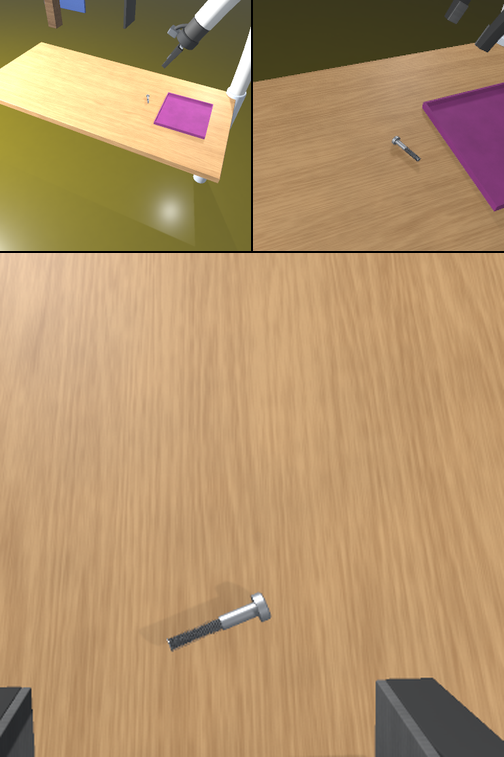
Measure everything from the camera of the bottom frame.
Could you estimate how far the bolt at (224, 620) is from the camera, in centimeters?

31.4 cm.

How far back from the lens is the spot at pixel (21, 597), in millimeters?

327 mm.

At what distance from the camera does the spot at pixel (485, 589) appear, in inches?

13.2 in.

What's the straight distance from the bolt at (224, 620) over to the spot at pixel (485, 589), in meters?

0.142 m.

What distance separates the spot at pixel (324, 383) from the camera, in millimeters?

381 mm.

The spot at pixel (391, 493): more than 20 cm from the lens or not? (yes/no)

Yes.

